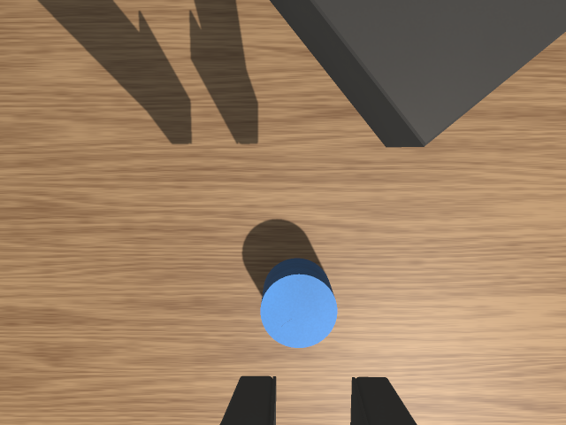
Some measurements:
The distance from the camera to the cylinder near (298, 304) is 6.8 inches.
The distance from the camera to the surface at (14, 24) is 7.2 inches.
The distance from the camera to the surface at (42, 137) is 7.4 inches.
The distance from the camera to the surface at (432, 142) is 7.4 inches.
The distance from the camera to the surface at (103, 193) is 7.6 inches.
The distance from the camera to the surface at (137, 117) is 7.4 inches.
